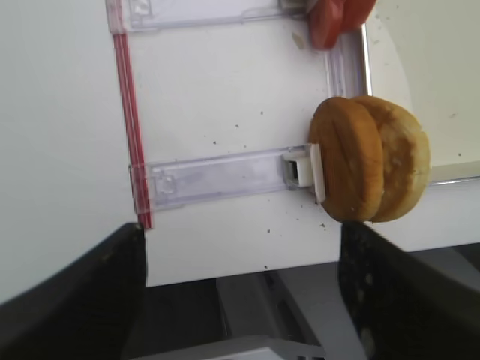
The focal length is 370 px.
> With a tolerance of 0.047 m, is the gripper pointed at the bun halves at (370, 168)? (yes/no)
No.
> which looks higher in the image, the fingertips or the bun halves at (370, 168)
The bun halves at (370, 168).
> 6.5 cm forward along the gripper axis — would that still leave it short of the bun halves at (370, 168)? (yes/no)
Yes.
